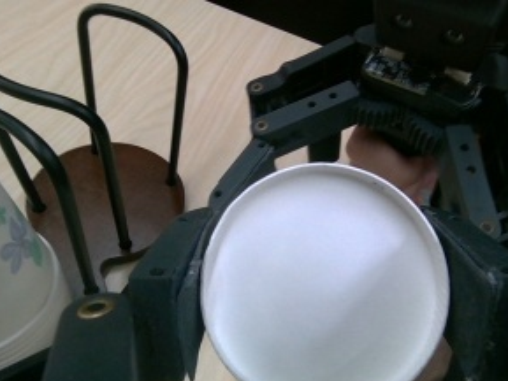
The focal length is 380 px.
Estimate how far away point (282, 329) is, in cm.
7.7
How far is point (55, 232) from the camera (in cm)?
25.0
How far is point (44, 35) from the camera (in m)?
0.385
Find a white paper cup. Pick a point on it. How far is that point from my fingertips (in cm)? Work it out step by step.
Where the fingertips would meet: pixel (312, 236), depth: about 11.4 cm
White paper cup: pixel (324, 276), depth: about 7.6 cm
Forward = object depth - fingertip depth = 7.6 - 11.4 = -3.8 cm
Right of the fingertips: about -0.1 cm
Down from the fingertips: about 0.6 cm
Distance = sqrt(forward^2 + right^2 + down^2) = sqrt((-3.8)^2 + (-0.1)^2 + 0.6^2) = 3.8 cm
